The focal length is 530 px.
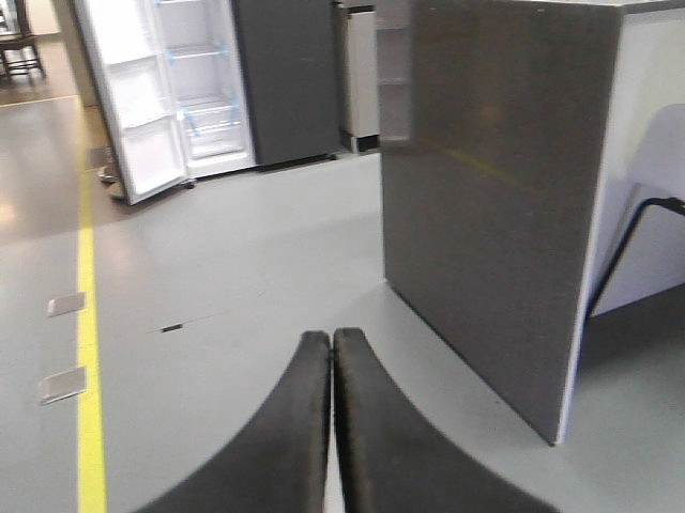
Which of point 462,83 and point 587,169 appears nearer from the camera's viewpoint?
point 587,169

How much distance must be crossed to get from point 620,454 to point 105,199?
241.1cm

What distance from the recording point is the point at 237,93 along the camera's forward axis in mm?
2732

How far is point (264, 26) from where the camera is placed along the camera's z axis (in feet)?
8.382

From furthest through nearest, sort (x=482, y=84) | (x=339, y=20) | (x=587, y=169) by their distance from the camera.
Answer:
(x=339, y=20)
(x=482, y=84)
(x=587, y=169)

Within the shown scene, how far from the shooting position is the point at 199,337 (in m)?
1.619

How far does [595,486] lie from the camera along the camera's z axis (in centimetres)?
108.6

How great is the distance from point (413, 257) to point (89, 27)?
62.01 inches

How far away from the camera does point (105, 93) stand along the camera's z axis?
2.216m

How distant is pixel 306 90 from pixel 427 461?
110.94 inches

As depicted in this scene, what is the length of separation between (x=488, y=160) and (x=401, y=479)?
1144 millimetres

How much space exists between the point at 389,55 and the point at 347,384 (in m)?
1.393

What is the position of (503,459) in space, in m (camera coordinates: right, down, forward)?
(0.378, 0.493, 1.162)

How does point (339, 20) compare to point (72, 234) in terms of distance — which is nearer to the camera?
point (72, 234)

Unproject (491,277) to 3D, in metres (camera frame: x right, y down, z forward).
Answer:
(0.378, 0.103, 1.240)

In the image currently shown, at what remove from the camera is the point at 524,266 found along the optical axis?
3.682 ft

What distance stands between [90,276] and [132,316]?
37.5cm

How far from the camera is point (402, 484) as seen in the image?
0.205 feet

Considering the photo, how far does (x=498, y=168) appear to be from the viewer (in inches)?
44.04

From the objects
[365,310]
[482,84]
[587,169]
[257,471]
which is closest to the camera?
[257,471]

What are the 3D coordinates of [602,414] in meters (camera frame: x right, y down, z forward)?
(0.637, 0.425, 1.250)

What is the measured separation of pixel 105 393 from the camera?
143.5 cm

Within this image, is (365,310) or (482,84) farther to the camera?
(365,310)
